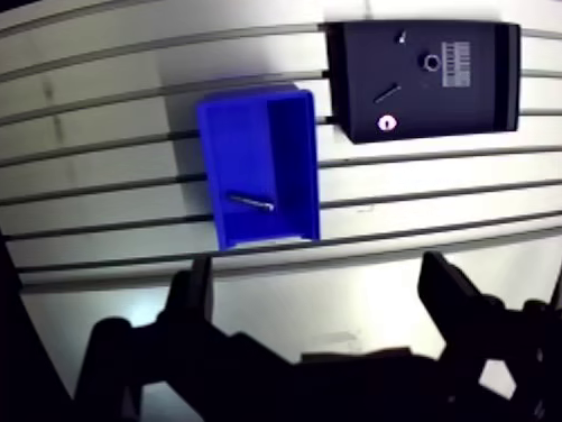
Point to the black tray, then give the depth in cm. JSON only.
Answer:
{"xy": [476, 111], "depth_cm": 45.6}

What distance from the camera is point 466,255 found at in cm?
53.7

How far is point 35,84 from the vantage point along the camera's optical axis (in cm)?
39.6

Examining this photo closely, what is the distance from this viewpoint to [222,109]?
43.2cm

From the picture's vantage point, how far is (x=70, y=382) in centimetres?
57.5

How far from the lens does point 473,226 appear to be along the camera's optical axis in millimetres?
536

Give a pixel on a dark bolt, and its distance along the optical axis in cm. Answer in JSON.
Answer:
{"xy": [249, 202], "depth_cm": 47.6}

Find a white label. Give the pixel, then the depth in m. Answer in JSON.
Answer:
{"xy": [457, 58], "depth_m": 0.427}

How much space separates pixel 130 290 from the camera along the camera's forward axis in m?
0.506

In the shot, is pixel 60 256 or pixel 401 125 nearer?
pixel 401 125

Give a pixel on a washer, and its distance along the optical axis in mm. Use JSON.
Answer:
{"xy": [387, 121], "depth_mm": 451}

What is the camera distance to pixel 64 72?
1.296ft

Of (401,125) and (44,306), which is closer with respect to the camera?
(401,125)

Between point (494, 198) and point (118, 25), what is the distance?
1.615 ft

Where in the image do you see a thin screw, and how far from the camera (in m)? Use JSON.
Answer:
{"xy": [390, 91], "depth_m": 0.433}

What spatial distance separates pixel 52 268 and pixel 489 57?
59.7 cm

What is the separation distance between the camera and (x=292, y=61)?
1.379 ft

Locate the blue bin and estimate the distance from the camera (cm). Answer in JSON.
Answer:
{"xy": [257, 146], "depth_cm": 45.4}

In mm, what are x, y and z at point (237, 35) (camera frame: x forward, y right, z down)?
(411, -42, -178)

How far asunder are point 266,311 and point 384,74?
0.322 m

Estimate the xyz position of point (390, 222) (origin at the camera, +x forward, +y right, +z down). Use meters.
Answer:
(0.516, 0.135, 0.014)

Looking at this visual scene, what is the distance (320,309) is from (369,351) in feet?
0.386

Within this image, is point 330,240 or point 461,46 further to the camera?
point 330,240
